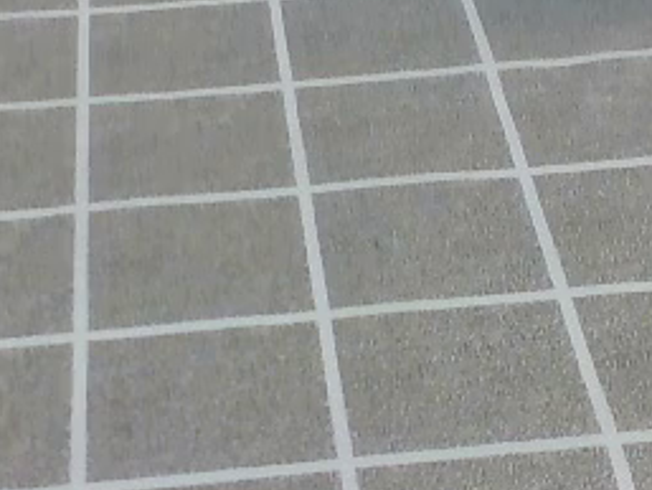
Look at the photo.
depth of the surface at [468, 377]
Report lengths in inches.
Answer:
Approx. 11.9 in.
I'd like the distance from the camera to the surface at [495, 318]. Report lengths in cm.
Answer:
Approx. 31.5 cm.
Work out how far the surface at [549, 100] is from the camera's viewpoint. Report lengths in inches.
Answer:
Approx. 14.5 in.
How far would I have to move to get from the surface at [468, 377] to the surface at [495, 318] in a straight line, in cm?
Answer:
Approx. 1.8 cm.
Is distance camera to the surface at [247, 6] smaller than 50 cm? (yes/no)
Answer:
Yes.
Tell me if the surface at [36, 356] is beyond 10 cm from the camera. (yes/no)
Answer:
Yes.
